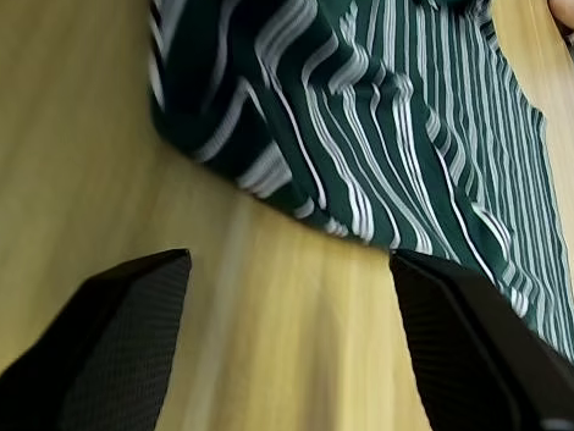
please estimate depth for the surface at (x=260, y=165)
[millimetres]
134 mm
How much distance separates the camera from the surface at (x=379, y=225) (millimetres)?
172 mm
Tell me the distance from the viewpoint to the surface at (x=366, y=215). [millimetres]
168 mm
